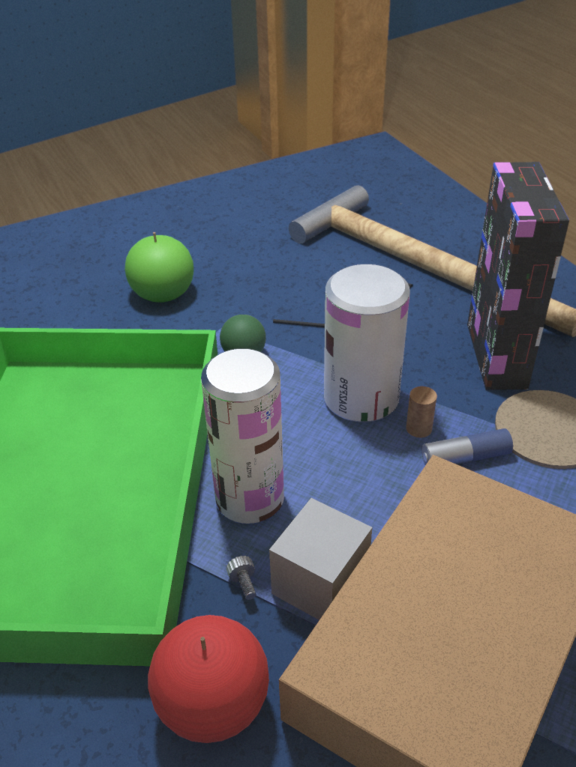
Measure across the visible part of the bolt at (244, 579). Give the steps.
Real size ~ 3.0 cm
Edges: (236, 557), (251, 598)
Size in pixels = sqrt((251 - 236)**2 + (598 - 557)**2) = 44 px
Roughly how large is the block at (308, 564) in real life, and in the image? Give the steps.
Real size ~ 7.3 cm
Edges: (284, 600), (343, 513)
Size in pixels = sqrt((343 - 284)**2 + (600 - 513)**2) = 105 px
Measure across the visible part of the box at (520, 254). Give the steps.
Real size ~ 19.5 cm
Edges: (499, 389), (536, 162)
Size in pixels = sqrt((536 - 499)**2 + (389 - 162)**2) = 230 px
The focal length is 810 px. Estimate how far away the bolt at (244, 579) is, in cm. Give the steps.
Distance from the camera = focal length * real size / size in pixels = 810 * 3.0 / 44 = 55.2 cm
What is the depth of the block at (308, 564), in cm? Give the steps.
Distance from the camera = focal length * real size / size in pixels = 810 * 7.3 / 105 = 56.3 cm
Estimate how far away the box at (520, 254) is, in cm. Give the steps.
Distance from the camera = focal length * real size / size in pixels = 810 * 19.5 / 230 = 68.7 cm
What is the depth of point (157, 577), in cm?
57.3
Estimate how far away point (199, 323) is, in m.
0.80
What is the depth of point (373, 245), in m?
0.89
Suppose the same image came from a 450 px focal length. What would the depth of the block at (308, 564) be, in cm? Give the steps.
Distance from the camera = focal length * real size / size in pixels = 450 * 7.3 / 105 = 31.3 cm
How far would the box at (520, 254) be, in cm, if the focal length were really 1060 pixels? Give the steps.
Distance from the camera = focal length * real size / size in pixels = 1060 * 19.5 / 230 = 89.9 cm
